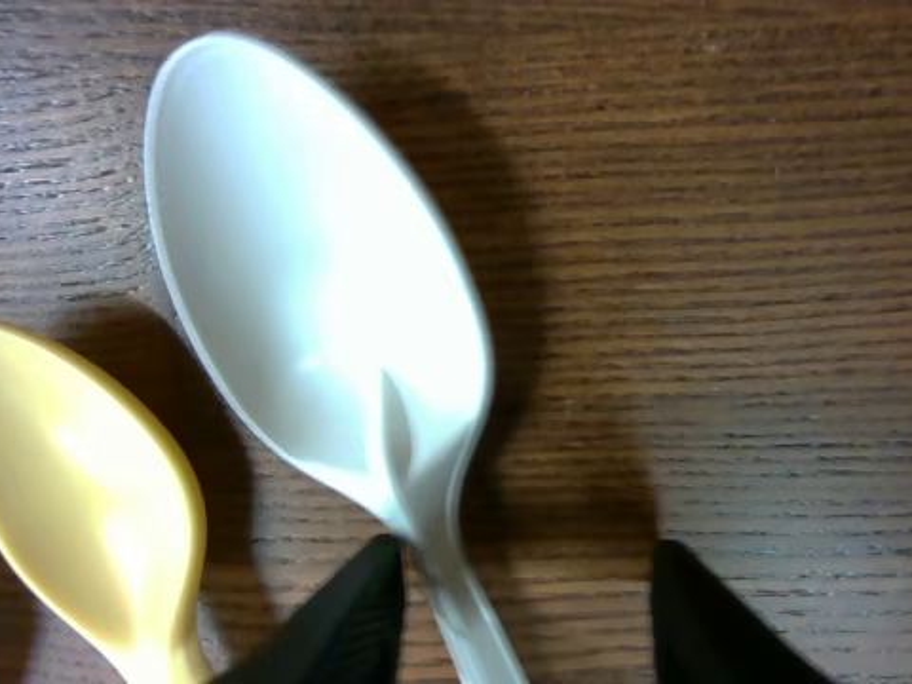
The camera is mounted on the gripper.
Q1. Need the left-right offset of the white spoon @ 314,268 wrt the fingertips. (in centimeters) Round it. Use signs: + is right.
A1. -3

Q2. how much further does the gripper need to advance to be level with the white spoon @ 314,268
(in centimeters) Round it.
A2. 1

Q3. My hand camera: how far up or down to the white spoon @ 314,268 from my aim? (in centimeters) Round it. Count up as positive.
A3. 4

